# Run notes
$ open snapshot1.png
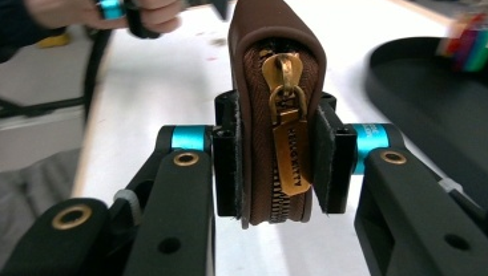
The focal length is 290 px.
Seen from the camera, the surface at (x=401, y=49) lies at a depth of 34.3 cm.
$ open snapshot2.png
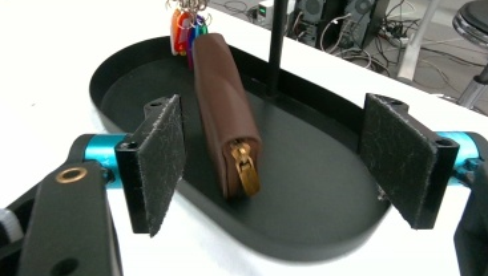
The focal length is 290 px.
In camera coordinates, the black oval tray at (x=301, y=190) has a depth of 22.5 cm.
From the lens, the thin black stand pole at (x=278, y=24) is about 24.2 cm away.
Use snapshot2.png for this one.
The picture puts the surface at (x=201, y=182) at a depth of 22.9 cm.
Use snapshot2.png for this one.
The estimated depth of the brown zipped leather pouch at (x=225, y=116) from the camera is 17.2 cm.
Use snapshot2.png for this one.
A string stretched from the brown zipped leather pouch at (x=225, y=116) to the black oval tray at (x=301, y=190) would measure 9.4 cm.
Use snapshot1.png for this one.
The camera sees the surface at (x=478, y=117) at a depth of 26.9 cm.
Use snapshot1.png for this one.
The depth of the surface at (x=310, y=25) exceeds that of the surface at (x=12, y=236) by 15.0 cm.
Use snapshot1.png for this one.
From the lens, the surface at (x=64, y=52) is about 203.4 cm away.
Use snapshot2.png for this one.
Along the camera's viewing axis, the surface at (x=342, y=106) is 26.1 cm out.
